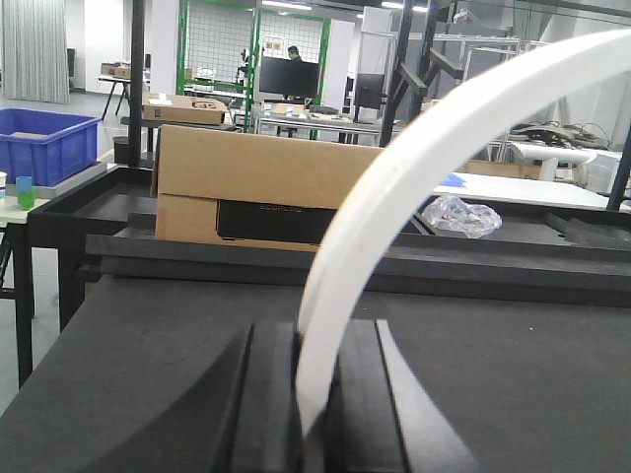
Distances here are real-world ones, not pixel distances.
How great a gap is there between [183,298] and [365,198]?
2.888ft

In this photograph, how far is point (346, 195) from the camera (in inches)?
39.47

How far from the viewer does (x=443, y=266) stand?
39.66 inches

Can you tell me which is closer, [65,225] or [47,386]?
[47,386]

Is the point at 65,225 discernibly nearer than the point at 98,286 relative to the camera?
No

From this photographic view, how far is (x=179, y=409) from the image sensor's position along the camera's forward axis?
3.09 inches

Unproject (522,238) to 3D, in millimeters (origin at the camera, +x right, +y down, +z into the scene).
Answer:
(847, 95, 1886)

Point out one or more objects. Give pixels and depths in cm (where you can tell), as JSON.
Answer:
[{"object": "white curved PVC pipe", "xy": [395, 187], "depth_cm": 8.3}, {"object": "cardboard box", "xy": [245, 191], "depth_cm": 99.1}, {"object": "crumpled clear plastic bag", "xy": [461, 214]}, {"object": "blue bin", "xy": [44, 144], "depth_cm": 161.5}]

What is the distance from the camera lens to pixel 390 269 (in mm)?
1007

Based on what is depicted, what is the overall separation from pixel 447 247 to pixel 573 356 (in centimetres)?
47.2

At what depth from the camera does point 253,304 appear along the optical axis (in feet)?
3.011

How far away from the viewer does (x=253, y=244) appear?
1020 mm

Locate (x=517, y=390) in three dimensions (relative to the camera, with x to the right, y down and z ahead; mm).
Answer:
(326, 268, 744)

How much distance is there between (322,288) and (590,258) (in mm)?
1526

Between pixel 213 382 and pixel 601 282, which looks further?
pixel 601 282

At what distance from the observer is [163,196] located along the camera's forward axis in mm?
945

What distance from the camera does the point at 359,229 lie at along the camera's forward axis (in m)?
0.085

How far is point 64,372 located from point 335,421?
707 millimetres
